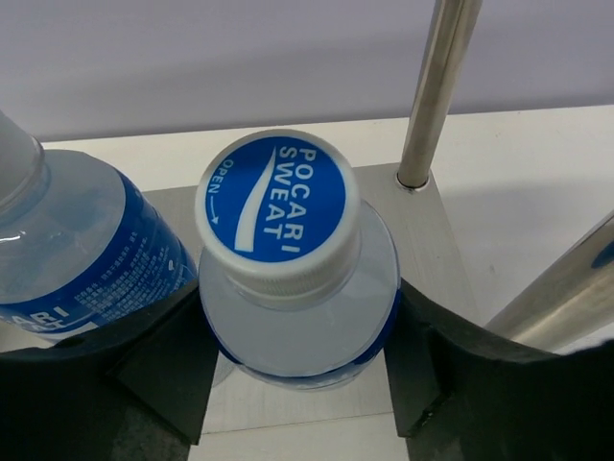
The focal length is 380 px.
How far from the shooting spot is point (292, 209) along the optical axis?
78mm

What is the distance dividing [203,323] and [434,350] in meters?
0.07

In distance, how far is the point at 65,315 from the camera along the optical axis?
4.66 inches

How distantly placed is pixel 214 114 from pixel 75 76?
14.6 cm

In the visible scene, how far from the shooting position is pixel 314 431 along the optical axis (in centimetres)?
28.7

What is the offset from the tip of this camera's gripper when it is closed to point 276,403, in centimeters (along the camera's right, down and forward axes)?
(-1.9, 9.3, 9.1)

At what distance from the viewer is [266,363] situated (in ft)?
0.32

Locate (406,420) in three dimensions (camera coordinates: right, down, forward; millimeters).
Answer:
(24, 51, 100)

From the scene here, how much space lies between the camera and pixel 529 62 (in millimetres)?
409

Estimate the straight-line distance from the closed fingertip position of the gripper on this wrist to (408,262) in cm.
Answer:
15.6

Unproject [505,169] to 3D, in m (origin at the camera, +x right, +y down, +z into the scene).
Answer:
(0.206, -0.064, 0.407)

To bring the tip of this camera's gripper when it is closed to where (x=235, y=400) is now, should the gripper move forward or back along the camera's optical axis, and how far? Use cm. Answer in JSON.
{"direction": "forward", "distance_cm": 9.2}

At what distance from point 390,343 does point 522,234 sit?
307 millimetres

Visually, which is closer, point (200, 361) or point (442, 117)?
point (200, 361)

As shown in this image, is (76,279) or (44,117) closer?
(76,279)

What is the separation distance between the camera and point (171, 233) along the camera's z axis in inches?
6.31

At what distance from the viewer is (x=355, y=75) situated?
411mm

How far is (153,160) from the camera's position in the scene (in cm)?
43.2

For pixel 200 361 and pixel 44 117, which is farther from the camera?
pixel 44 117

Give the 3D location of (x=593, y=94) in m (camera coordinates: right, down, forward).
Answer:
(0.337, -0.162, 0.452)

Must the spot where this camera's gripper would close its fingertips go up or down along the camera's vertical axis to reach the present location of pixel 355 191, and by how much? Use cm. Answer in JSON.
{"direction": "up", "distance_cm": 2.6}

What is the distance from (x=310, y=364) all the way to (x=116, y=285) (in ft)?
0.24

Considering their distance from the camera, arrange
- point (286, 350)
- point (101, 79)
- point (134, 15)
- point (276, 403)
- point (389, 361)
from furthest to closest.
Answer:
1. point (101, 79)
2. point (134, 15)
3. point (276, 403)
4. point (389, 361)
5. point (286, 350)

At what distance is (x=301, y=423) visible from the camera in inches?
9.25

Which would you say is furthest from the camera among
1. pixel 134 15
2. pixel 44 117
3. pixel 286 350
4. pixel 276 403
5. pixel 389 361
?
pixel 44 117

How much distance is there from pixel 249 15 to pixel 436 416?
372 mm

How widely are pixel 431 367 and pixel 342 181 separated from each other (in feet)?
0.14
